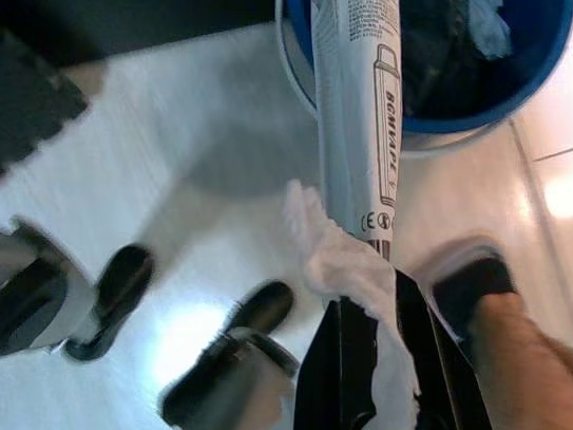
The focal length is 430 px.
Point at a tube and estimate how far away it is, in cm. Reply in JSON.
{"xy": [354, 90], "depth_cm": 13.1}
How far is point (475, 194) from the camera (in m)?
0.676
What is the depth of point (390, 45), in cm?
13.6
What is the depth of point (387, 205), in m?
0.117
